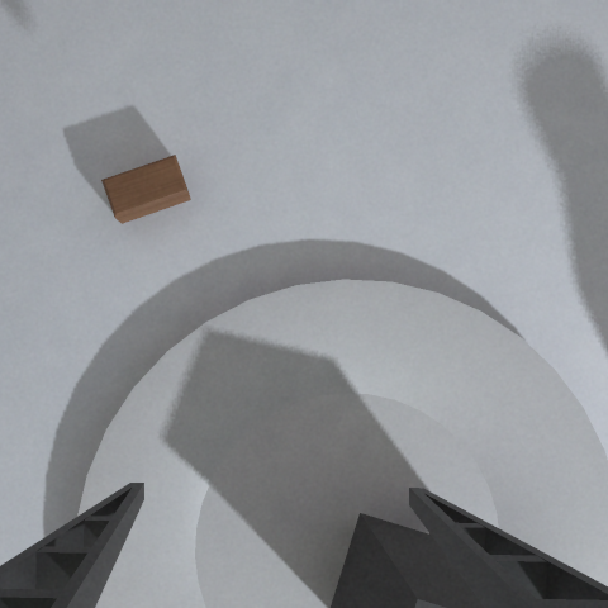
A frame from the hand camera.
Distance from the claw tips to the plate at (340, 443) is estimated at 4.5 in.
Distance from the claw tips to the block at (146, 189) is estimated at 5.8 in.
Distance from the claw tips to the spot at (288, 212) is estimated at 5.8 in.
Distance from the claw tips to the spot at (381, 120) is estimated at 7.6 in.
